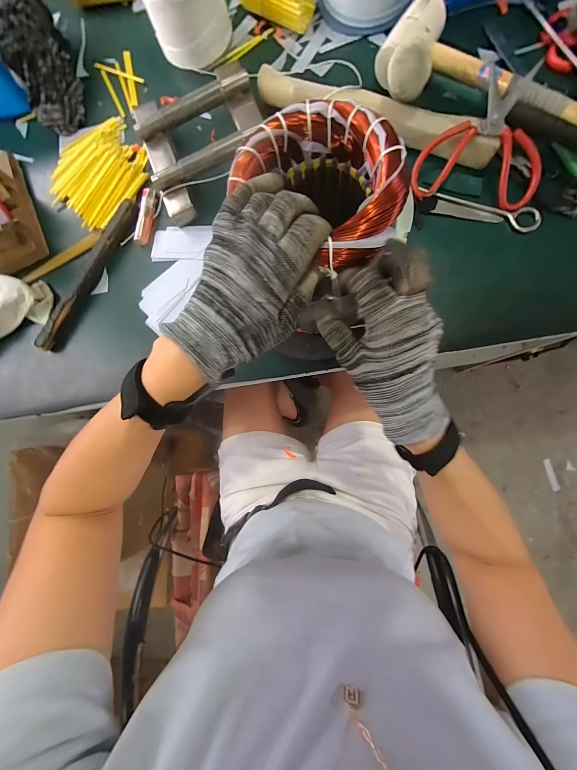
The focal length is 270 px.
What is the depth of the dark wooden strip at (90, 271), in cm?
41.8
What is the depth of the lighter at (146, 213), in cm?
42.5
